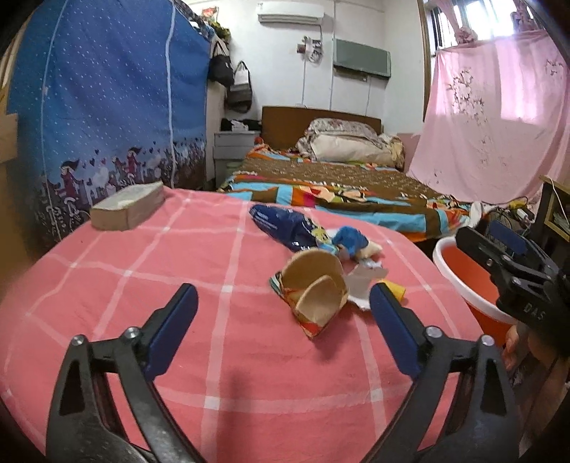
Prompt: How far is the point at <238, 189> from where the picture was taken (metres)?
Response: 0.857

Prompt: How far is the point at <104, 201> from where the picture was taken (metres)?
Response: 0.276

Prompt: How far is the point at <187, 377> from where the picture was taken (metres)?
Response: 0.109

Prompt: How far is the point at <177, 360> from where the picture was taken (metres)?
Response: 0.118

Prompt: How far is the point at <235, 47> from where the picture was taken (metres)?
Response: 1.968

